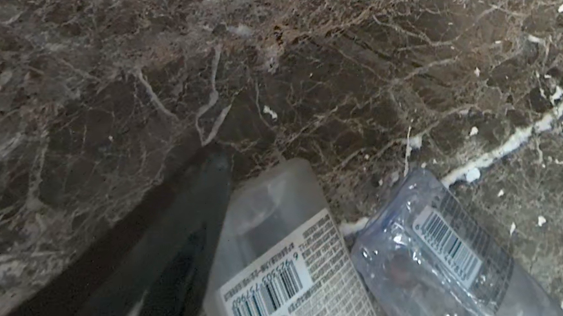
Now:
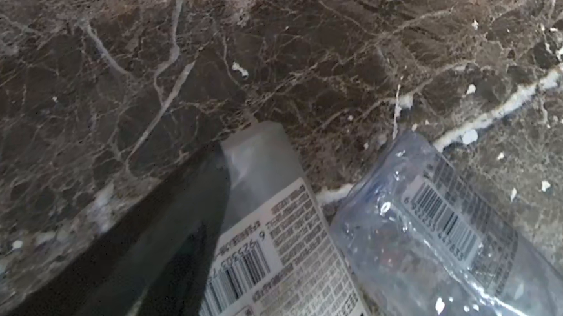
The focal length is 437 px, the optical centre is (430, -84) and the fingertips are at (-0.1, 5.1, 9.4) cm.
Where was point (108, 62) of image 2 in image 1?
[156, 105]
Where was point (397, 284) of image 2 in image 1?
[410, 304]
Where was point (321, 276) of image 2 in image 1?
[344, 294]
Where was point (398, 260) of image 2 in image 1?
[410, 287]
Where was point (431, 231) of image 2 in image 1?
[438, 253]
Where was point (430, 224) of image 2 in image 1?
[437, 247]
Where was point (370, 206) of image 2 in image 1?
[385, 233]
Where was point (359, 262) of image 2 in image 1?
[376, 285]
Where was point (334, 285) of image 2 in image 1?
[355, 302]
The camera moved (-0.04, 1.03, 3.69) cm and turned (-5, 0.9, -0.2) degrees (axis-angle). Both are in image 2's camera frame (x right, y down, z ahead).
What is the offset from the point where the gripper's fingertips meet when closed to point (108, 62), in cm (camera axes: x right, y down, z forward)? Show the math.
Match in image 1: (156, 105)
Lens distortion: small
Without the rotation = (156, 105) rotated by (5, -0.9, 0.2) degrees = (155, 62)
Shift in x = 155 - 108 = 47 px
Pixels from centre = 155 - 430 = -275 px
Depth = (focal length × move right - pixels from centre × move ahead) / shift = (437 × (-0.04) - (-275) × 3.69) / 47 = (-17.48 - (-1014.75)) / 47 = 997.27 / 47 = 21.2 cm
Right of the camera ≈ -15.6 cm
Down from the camera ≈ 6.6 cm
From the fingertips = (right, down, depth) - fingertips = (-15.6, 6.6, 21.2) - (-0.1, 5.1, 9.4) = (-15.5, 1.5, 11.8) cm
Between the fingers? no
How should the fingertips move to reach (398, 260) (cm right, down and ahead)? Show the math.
Match in image 1: (410, 287)
Lens distortion: small, but non-square pixels can throw off triangulation
Depth by eye ≈ 15.4 cm
Right of the camera ≈ -1.1 cm
Down from the camera ≈ 11.4 cm
From the fingertips = (right, down, depth) - fingertips = (-1.1, 11.4, 15.4) - (-0.1, 5.1, 9.4) = (-1.0, 6.3, 6.0) cm
Between the fingers? no
